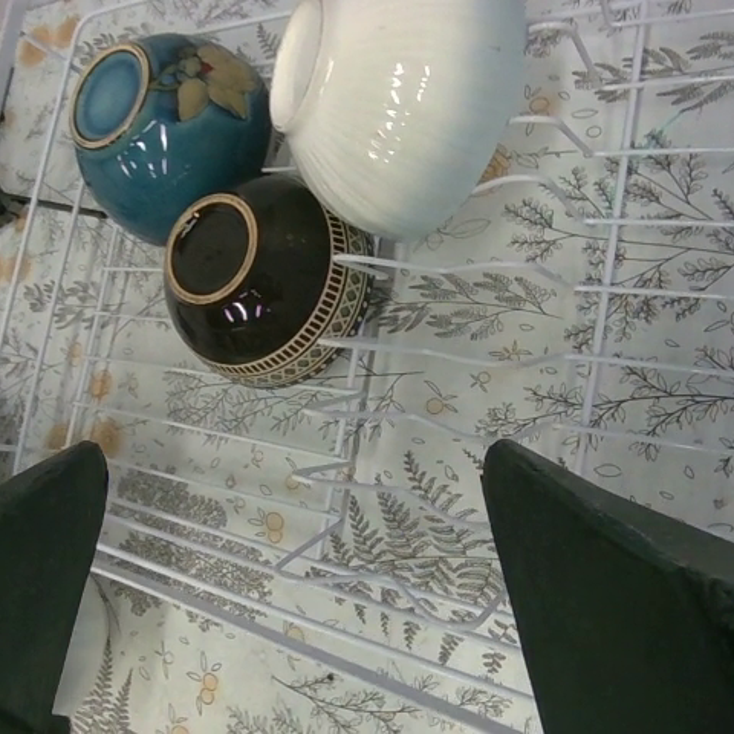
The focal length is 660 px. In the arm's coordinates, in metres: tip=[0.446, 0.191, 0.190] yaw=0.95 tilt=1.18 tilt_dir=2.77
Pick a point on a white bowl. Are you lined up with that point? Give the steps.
White bowl: pixel (401, 69)
Where the gripper would land if it went straight down: (500, 495)
Error right in the picture ≈ 0.007 m (as if seen from straight overhead; perspective puts the point's pixel left of the landing spot)
Error up in the picture ≈ 0.139 m
Picture right, in the arm's axes = (cos(yaw), sin(yaw)) = (cos(0.95), sin(0.95)) = (0.582, 0.813)
Picture up, in the arm's axes = (-sin(yaw), cos(yaw)) = (-0.813, 0.582)
Move = error right × picture right + error up × picture up = 0.007 × (0.582, 0.813) + 0.139 × (-0.813, 0.582) = (-0.109, 0.087) m
New position = tip + move = (0.446, 0.191) + (-0.109, 0.087) = (0.337, 0.278) m
Length of the move = √((-0.109)² + 0.087²) = 0.139 m
Lined up (within 0.02 m)? 0.139 ≥ 0.02, so no
